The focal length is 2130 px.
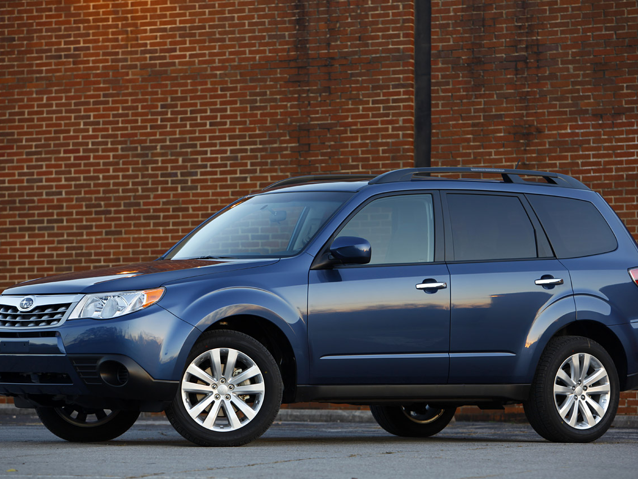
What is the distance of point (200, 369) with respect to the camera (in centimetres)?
1396

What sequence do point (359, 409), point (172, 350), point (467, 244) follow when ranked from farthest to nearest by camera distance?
point (359, 409), point (467, 244), point (172, 350)

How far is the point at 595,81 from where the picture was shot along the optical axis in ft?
82.4

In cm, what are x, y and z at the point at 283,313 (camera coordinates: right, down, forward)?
(-24, 50, 1433)

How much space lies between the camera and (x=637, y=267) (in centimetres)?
1725

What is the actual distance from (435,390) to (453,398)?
0.25 meters

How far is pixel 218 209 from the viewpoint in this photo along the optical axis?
87.7 ft

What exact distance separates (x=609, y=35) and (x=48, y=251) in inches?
301

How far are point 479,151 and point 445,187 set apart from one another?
9.23 meters

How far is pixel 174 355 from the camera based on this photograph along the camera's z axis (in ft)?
44.8

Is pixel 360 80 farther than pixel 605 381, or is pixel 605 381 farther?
pixel 360 80

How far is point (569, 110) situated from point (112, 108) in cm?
606

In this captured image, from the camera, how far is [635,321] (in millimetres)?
16965

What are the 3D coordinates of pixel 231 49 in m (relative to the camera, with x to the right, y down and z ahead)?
(-1.11, -2.41, 26.95)

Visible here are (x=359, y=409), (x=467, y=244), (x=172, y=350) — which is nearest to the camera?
(x=172, y=350)

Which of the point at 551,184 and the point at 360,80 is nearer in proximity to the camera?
the point at 551,184

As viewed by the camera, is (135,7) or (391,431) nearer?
(391,431)

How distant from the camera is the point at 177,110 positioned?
27.1 meters

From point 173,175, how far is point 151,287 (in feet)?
43.4

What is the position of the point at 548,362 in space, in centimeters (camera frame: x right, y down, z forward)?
(173, 92, 1606)

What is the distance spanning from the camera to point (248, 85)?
26.7 m

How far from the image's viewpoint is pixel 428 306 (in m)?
15.3

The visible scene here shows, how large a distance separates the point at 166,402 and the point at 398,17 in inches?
515
